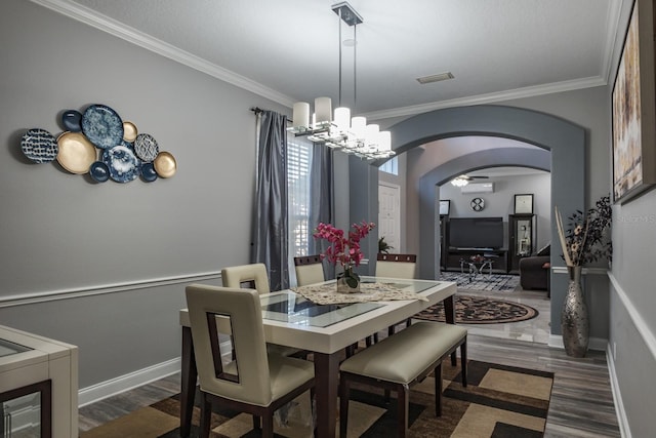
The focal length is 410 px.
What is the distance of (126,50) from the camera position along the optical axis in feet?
10.8

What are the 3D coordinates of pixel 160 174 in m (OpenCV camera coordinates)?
(-1.42, -0.37, 3.50)

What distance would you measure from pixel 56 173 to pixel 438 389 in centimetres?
296

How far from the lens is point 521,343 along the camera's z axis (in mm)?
4582

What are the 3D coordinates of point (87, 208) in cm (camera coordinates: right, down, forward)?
(-175, -7, 301)

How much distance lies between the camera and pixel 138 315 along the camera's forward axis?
11.0 ft

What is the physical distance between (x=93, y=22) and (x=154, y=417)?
2866 millimetres

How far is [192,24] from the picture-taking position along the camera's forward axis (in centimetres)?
317

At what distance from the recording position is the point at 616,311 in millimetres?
3232

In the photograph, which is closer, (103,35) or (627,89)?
(627,89)

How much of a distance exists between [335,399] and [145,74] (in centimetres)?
296

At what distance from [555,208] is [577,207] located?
0.69 ft

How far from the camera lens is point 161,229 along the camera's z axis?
11.6ft

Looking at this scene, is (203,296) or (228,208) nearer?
(203,296)

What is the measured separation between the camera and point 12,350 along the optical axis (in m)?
1.33

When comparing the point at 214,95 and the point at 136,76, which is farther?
the point at 214,95

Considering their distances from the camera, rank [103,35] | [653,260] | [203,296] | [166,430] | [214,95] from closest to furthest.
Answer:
[653,260] → [203,296] → [166,430] → [103,35] → [214,95]

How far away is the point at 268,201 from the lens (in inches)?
177

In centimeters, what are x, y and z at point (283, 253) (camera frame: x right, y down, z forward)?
(-50, 39, 462)

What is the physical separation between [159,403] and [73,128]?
6.77ft

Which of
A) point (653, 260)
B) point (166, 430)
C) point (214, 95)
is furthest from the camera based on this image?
point (214, 95)

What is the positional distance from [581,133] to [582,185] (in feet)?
1.78

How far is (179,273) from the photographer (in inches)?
146
